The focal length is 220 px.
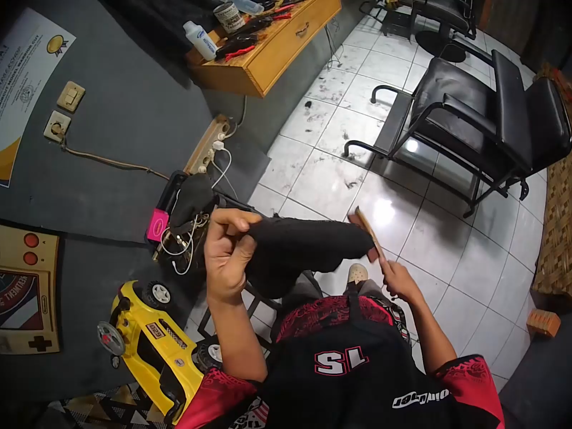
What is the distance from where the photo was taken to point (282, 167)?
4.835 feet

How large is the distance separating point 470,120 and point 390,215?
790 millimetres

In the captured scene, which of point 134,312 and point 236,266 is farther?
point 134,312

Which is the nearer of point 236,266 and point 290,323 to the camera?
point 236,266

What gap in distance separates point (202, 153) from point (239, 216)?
836mm

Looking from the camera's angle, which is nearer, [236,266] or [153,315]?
[236,266]

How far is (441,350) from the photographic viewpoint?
28.1 centimetres

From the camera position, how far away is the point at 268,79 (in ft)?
2.313

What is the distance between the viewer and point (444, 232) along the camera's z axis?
1039 mm

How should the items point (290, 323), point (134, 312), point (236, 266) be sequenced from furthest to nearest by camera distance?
1. point (134, 312)
2. point (290, 323)
3. point (236, 266)

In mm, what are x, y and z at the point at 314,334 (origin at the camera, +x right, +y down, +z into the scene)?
(55, 230, 375)

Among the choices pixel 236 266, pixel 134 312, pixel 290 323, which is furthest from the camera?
pixel 134 312

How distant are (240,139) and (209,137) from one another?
30.2 centimetres

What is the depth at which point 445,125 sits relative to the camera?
2.035 feet

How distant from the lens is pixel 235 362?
0.925 ft

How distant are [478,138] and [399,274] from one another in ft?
2.261

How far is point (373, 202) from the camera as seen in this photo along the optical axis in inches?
48.40

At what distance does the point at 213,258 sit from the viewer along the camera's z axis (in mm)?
234

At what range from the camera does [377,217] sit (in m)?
1.230

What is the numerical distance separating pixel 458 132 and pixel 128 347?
1.696 metres

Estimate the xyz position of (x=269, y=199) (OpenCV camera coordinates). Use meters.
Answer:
(-0.110, -0.103, 1.486)

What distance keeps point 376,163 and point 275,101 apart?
768 millimetres

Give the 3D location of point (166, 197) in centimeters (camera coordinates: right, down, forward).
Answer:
(-54.0, -8.0, 88.8)
